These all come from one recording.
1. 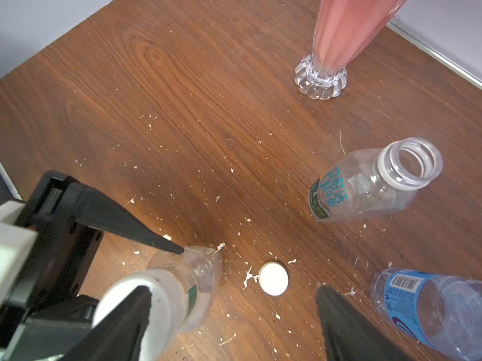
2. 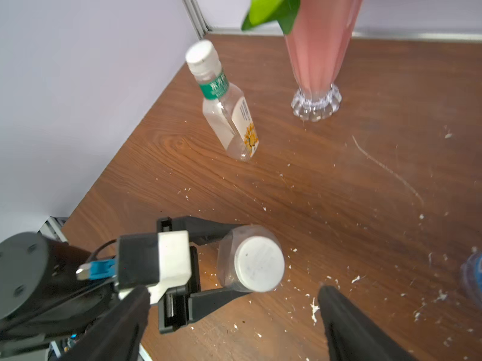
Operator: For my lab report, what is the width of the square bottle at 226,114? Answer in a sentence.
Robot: It's about 69 mm across.
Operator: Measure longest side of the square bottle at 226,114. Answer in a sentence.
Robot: I'd put the square bottle at 226,114 at 210 mm.
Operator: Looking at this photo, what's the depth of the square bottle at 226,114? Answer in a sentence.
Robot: It's roughly 316 mm from the lens.
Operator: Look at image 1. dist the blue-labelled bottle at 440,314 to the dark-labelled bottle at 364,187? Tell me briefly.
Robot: Straight line: 118 mm.
